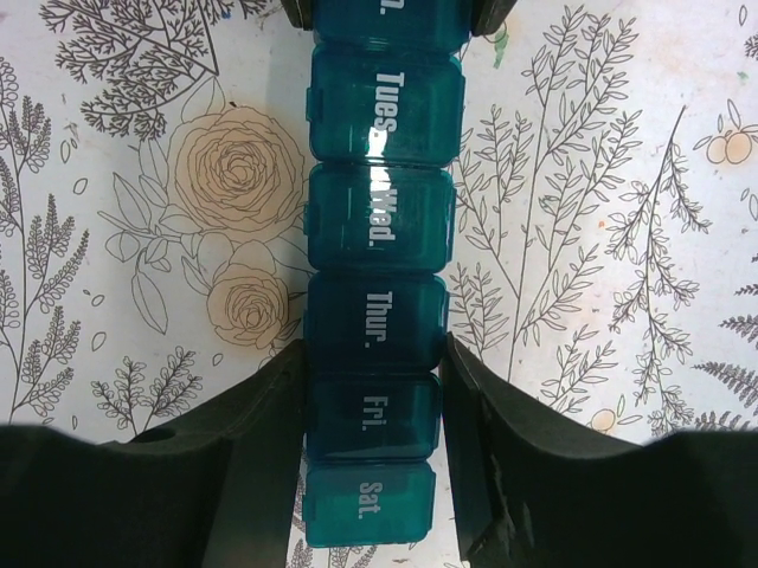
What's the z-distance of the organiser located at (367,417) from the camera?
Options: 13.3 cm | 20.6 cm | 32.0 cm | 8.6 cm
13.3 cm
The organiser located at (367,417) — how long is it?
Options: 3.8 cm | 2.4 cm
3.8 cm
